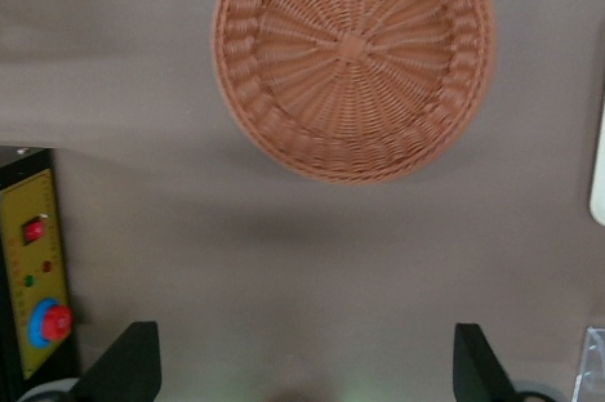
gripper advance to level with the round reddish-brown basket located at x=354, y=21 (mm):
418
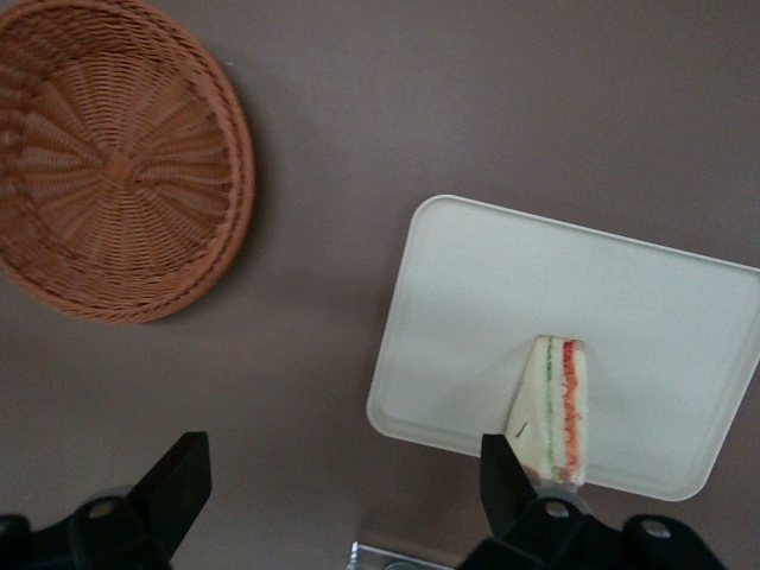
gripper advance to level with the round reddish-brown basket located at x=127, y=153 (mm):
315
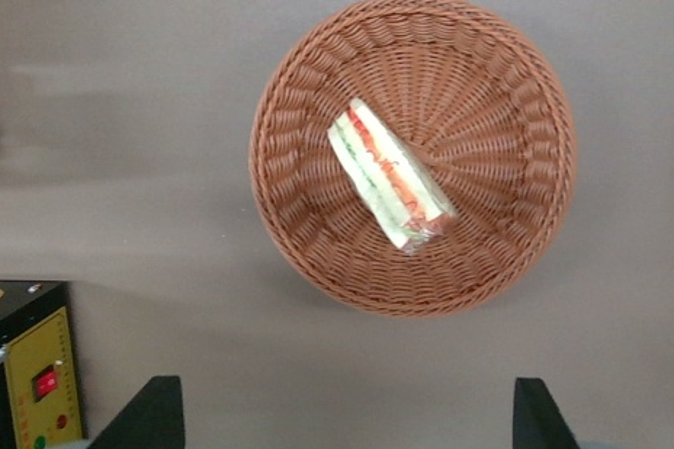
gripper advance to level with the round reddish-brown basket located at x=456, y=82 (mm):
388
